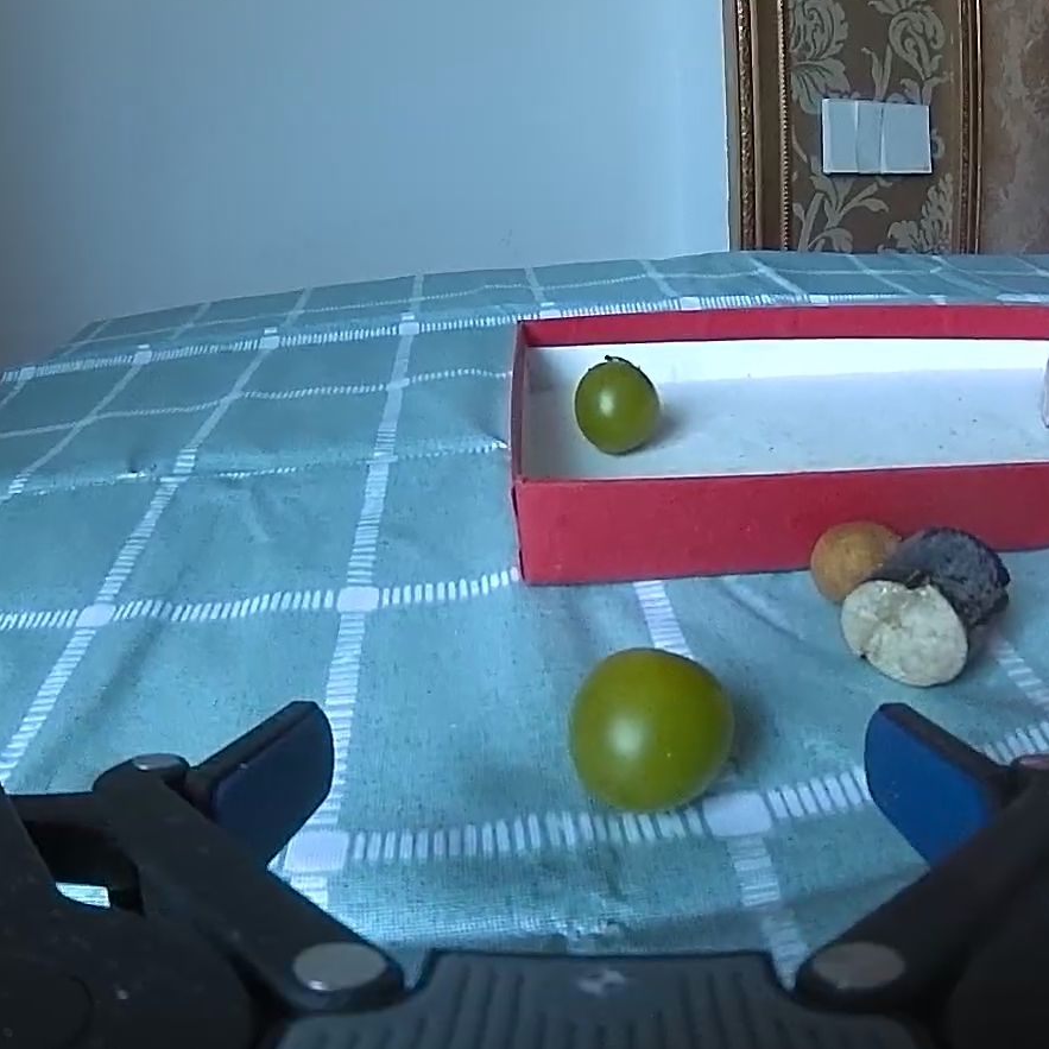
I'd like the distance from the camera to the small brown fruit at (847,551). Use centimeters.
23.7
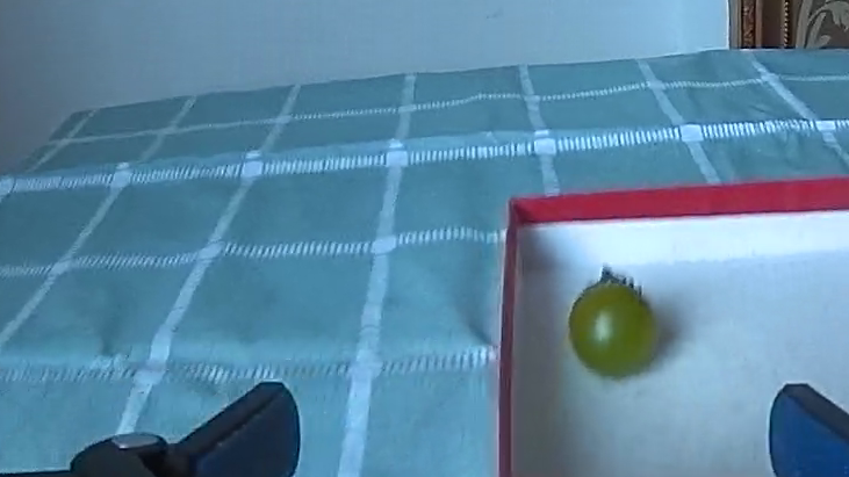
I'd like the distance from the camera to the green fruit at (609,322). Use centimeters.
29.8
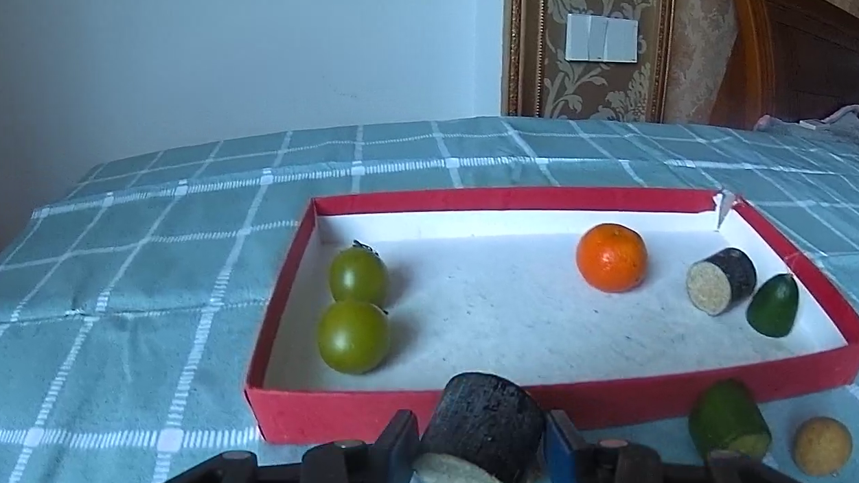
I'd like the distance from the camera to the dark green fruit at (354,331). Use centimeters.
22.1
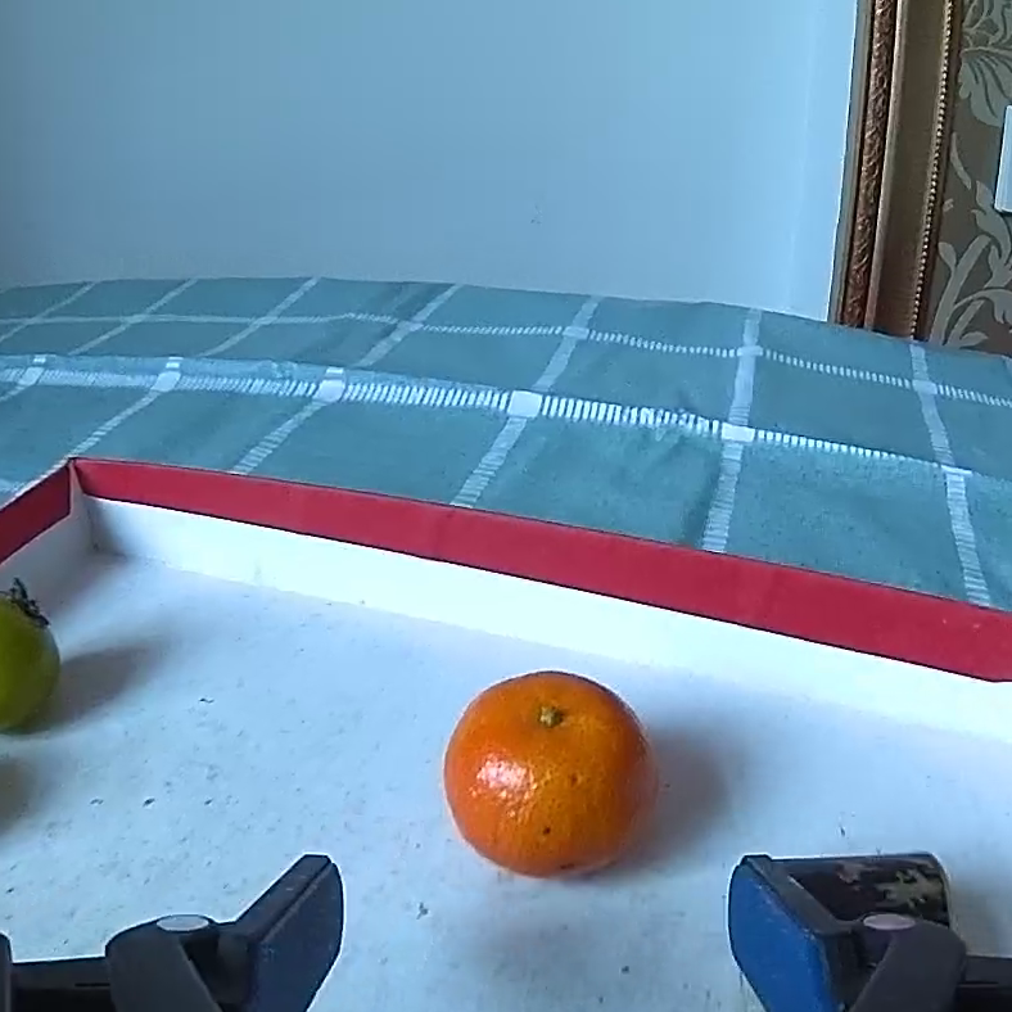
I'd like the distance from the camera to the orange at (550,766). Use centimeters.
18.3
